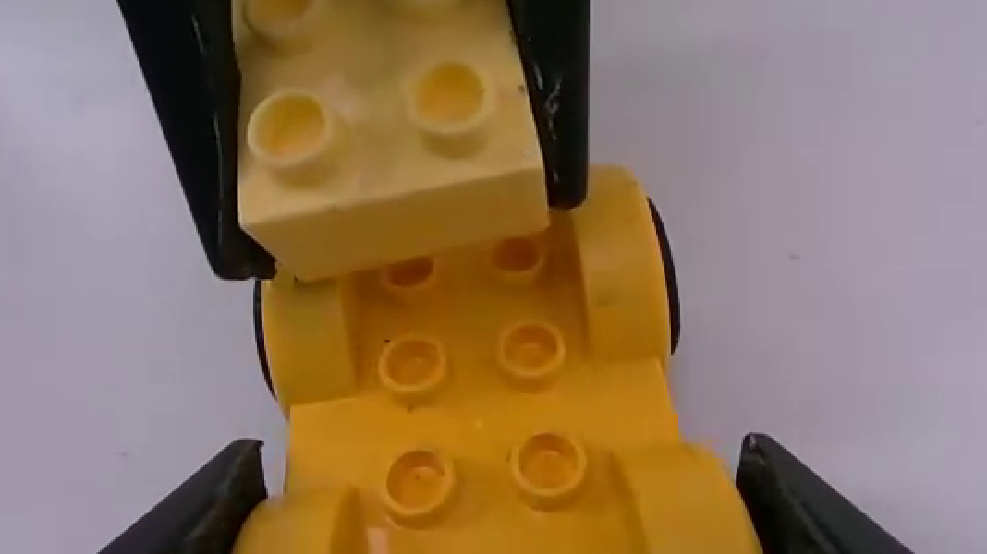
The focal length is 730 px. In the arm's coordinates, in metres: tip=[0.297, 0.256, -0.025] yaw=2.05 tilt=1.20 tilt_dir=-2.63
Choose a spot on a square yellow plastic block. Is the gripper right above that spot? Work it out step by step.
Square yellow plastic block: pixel (387, 150)
Spot straight below the gripper: (508, 480)
Offset right in the image ≈ -0.010 m
Offset up in the image ≈ 0.021 m
Image right, in the arm's axes = (cos(yaw), sin(yaw)) = (cos(2.05), sin(2.05)) = (-0.461, 0.887)
Image up, in the arm's axes = (-sin(yaw), cos(yaw)) = (-0.887, -0.461)
Move = offset right · image right + offset up · image up = -0.010 · (-0.461, 0.887) + 0.021 · (-0.887, -0.461) = (-0.014, -0.019) m
Goal = tip + move = (0.297, 0.256) + (-0.014, -0.019) = (0.283, 0.237) m
Distance to move = √((-0.014)² + (-0.019)²) = 0.024 m
Lined up (within 0.02 m)? 0.024 ≥ 0.02, so no
